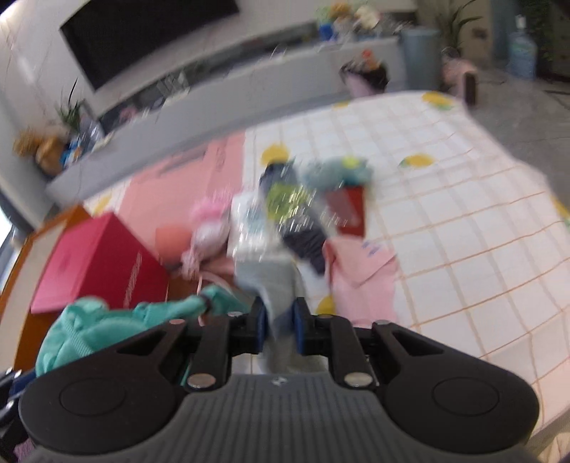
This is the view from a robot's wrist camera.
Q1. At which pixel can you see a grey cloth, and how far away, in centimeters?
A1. <274, 281>, 13.1 centimeters

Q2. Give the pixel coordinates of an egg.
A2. I can't see the egg here.

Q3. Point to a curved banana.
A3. I'd need a view that shows the curved banana, and this one doesn't.

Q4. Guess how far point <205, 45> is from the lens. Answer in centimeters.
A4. In this image, the depth of point <205, 45> is roughly 134.7 centimeters.

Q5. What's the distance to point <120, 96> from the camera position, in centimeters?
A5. Along the camera's viewing axis, point <120, 96> is 151.6 centimeters out.

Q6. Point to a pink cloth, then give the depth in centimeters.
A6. <360, 274>, 23.1 centimeters

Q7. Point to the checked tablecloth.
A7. <463, 214>

